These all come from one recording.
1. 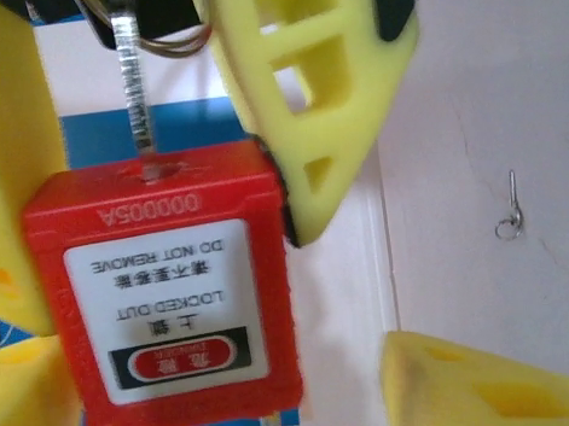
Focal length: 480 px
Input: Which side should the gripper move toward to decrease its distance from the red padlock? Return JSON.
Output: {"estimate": "left"}
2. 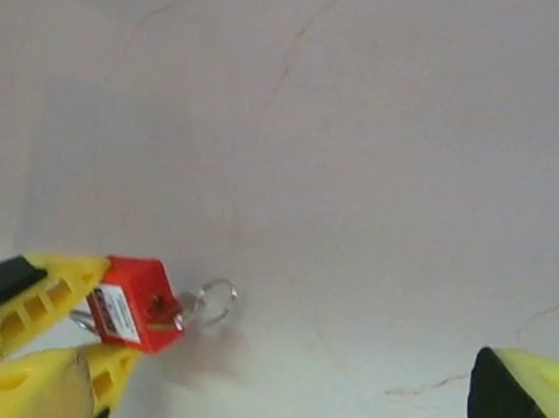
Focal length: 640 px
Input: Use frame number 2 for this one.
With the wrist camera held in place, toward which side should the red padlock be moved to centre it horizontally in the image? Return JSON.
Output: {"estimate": "right"}
